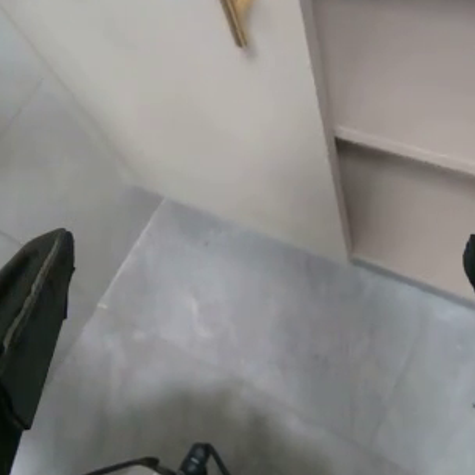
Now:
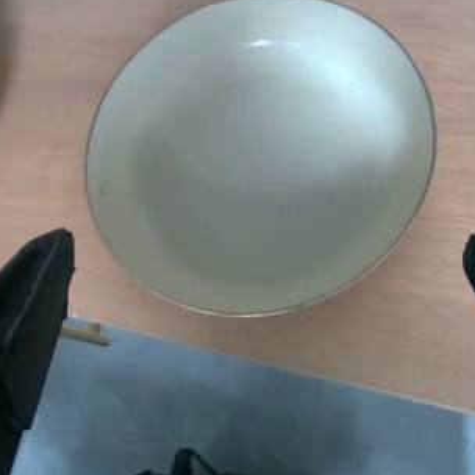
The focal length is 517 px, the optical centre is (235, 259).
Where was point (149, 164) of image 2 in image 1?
out of view
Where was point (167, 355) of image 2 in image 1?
[259, 263]
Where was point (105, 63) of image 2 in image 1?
out of view
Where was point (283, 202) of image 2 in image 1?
out of view
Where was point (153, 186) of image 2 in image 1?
out of view
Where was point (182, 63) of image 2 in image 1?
out of view
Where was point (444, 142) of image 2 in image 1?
out of view
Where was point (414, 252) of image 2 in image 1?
out of view
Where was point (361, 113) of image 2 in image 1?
out of view
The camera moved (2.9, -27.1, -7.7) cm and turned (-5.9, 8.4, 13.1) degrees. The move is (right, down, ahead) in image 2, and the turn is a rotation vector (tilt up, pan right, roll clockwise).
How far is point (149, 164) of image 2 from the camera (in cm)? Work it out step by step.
Same point in image 1: out of view, so can't triangulate
Depth ~ 22.2 cm
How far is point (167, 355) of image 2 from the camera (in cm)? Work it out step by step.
Same point in image 1: (259, 263)
Lens distortion: small
Without the rotation = (259, 263) rotated by (5.9, -8.4, -13.1) degrees = (178, 213)
Disparity in y = 213 - 355 = -142 px
Pixels from centre = 213 - 259 = -46 px
Depth = (focal length * move down - pixels from centre * move ahead) / disparity = (517 * (-27.1) - (-46) * (-7.7)) / (-142) = (-14010.7 - 354.2) / (-142) = -14364.9 / (-142) = 101.2 cm
